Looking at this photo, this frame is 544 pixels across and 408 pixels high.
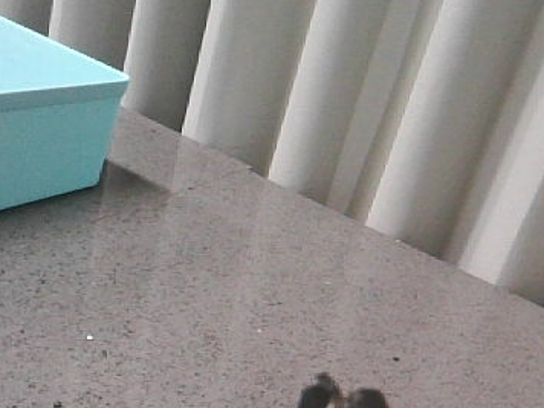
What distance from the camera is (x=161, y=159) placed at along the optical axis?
782mm

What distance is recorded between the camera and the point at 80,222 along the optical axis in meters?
0.62

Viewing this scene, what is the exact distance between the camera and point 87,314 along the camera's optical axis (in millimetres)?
505

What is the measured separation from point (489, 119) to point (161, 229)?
0.33 meters

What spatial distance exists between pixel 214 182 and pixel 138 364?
316mm

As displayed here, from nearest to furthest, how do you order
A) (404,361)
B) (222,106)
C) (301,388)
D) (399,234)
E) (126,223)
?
(301,388) → (404,361) → (126,223) → (399,234) → (222,106)

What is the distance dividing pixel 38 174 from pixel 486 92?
40.0 centimetres

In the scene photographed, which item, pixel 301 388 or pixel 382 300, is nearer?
pixel 301 388

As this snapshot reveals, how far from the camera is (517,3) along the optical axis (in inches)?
25.97

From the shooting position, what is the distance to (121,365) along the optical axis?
0.46 m

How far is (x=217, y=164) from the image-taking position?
813mm

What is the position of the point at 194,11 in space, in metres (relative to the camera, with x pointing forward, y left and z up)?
(0.843, 0.083, 0.210)

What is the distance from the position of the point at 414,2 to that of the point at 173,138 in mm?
305

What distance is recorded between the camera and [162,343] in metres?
0.50

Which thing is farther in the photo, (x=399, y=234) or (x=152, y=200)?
(x=399, y=234)

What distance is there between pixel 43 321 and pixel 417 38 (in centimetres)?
43.6

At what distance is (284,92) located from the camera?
0.82 meters

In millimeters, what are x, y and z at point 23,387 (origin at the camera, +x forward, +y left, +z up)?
(428, 136, -102)

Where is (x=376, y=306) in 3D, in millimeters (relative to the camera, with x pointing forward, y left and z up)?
(608, -86, -84)

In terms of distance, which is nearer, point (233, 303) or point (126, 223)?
point (233, 303)

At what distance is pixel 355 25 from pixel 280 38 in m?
0.09

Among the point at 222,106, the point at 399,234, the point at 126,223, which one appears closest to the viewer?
the point at 126,223

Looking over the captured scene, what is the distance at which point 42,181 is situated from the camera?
2.035 feet
